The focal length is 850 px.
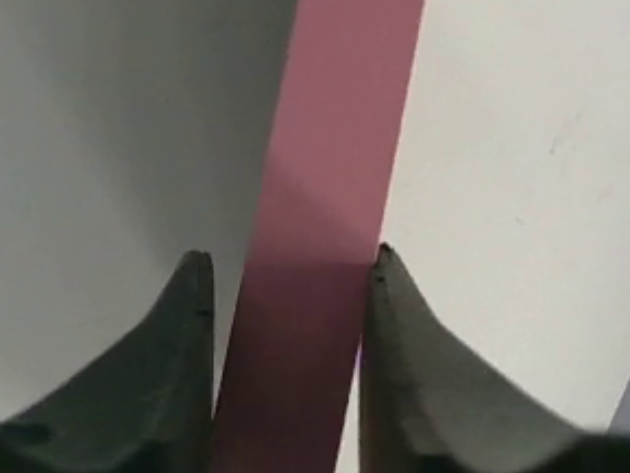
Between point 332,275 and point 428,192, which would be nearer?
point 332,275

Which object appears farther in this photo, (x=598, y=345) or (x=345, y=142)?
(x=598, y=345)

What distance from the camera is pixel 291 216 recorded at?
0.129 meters

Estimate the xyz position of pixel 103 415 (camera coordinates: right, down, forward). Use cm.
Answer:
(-2.0, 1.7, 8.0)

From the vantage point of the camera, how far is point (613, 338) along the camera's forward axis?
2.671 ft

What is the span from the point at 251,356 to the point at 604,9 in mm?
656

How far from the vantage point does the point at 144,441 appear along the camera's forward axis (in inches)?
2.86

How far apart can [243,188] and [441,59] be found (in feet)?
0.600

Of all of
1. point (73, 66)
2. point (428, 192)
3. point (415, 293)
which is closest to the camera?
point (415, 293)

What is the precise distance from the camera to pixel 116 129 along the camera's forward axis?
0.369 metres

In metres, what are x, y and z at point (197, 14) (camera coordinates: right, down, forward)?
(-0.055, -0.104, 0.389)

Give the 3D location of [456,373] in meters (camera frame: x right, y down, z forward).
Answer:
(0.015, 0.015, 0.092)

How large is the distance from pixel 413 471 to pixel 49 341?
321 millimetres

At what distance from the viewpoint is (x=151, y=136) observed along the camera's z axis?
1.256 feet

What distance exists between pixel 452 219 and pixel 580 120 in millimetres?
194

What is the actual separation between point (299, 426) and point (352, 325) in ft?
0.055

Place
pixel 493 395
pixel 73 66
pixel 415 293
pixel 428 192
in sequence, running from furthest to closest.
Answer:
1. pixel 428 192
2. pixel 73 66
3. pixel 415 293
4. pixel 493 395

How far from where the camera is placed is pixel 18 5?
32.6 cm

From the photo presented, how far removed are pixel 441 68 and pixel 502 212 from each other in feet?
0.448

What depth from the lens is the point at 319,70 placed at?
129 mm

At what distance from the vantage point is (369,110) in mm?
129

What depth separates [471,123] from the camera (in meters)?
0.577

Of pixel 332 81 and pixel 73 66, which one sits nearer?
pixel 332 81
